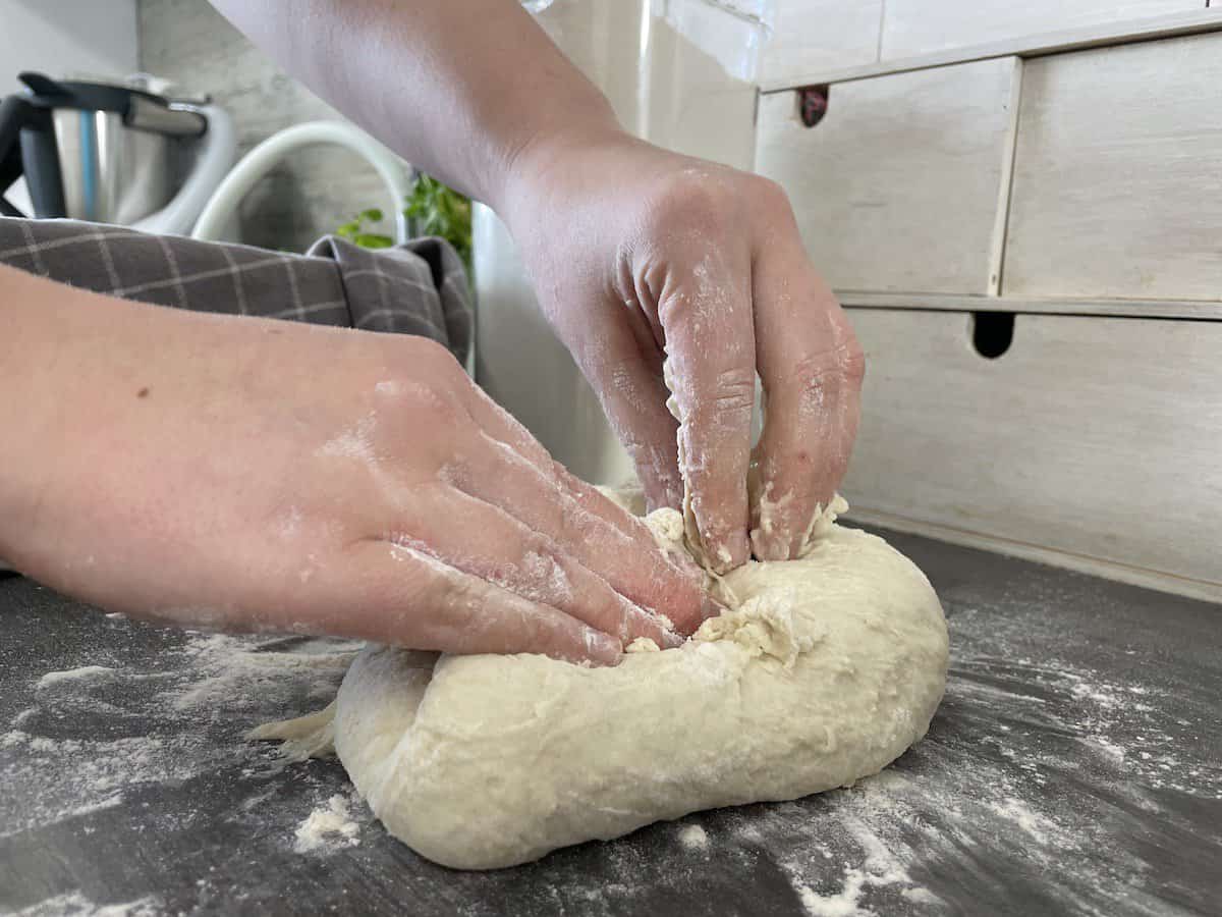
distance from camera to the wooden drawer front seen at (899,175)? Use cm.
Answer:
68.4
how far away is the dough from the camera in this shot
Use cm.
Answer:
35.0
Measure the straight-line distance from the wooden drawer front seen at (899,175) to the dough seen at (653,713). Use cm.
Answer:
43.9
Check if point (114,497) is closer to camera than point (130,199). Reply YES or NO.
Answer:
YES
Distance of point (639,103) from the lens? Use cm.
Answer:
66.1
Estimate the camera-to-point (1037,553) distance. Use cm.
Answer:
64.0
